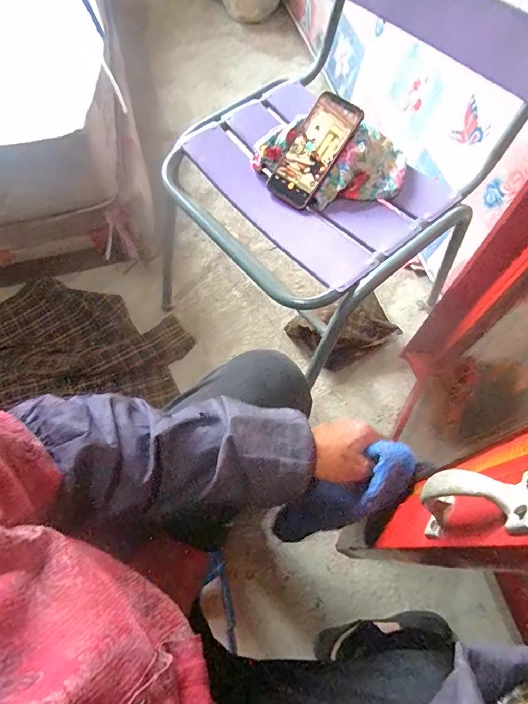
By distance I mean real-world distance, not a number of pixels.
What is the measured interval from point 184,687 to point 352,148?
661 mm

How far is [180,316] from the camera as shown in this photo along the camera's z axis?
3.468ft

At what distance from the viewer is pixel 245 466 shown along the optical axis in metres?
0.363

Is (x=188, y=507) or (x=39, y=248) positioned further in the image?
(x=39, y=248)

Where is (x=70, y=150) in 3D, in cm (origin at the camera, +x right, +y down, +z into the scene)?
(-33.7, -35.1, 72.2)

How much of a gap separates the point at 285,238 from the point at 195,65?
1.279 metres

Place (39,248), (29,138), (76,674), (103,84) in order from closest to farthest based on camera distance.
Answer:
(76,674) → (29,138) → (103,84) → (39,248)

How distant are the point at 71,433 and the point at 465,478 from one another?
0.257 metres

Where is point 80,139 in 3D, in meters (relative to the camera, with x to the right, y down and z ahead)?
(-0.316, -0.365, 0.714)

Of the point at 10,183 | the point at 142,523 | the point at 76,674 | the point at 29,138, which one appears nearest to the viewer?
the point at 76,674

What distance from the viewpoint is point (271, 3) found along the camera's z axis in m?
1.608

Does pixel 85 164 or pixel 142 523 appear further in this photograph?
pixel 85 164

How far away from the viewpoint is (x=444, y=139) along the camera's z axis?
0.955 metres

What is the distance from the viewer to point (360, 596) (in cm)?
77.4

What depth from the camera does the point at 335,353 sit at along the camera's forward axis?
0.980 meters

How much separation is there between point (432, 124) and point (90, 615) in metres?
1.137

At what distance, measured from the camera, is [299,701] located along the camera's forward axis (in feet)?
1.249

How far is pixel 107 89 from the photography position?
875 mm

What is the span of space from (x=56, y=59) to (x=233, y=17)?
1.250 m

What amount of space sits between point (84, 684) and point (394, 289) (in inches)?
41.25

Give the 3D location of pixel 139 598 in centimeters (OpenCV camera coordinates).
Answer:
(-8.6, 17.1, 28.7)

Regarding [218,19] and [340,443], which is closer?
[340,443]

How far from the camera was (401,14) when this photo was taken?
2.193 ft
